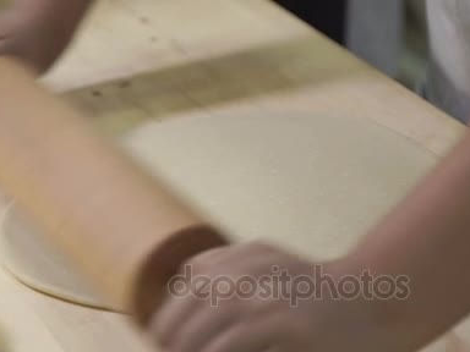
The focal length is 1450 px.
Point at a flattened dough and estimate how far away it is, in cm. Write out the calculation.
Position in the image: (253, 186)
Opposite edges: (4, 237), (430, 153)
Span in pixels = sqrt((430 - 4)^2 + (237 - 153)^2) = 434 px
True span: about 40.0 cm
Depth = focal length * true span / span in pixels = 1450 * 40.0 / 434 = 133.6 cm
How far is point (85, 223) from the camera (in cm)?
106.7
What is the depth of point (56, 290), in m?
1.186
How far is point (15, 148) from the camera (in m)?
1.167
